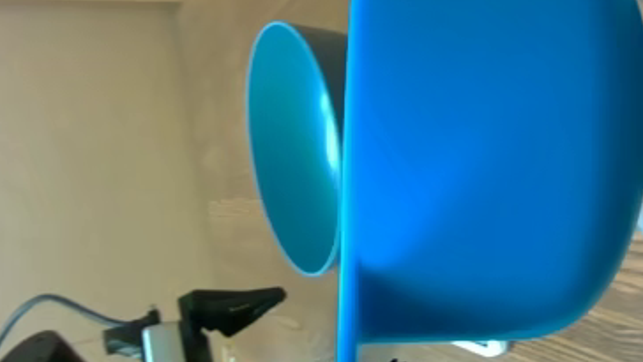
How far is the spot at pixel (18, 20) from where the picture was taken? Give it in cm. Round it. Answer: 99 cm
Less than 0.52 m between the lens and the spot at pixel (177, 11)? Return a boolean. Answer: False
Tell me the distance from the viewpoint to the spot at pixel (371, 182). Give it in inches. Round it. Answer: 3 in
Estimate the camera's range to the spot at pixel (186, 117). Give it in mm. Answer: 1142 mm
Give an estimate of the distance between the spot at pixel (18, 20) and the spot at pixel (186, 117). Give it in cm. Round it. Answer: 32 cm
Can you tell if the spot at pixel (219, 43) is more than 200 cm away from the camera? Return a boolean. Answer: False
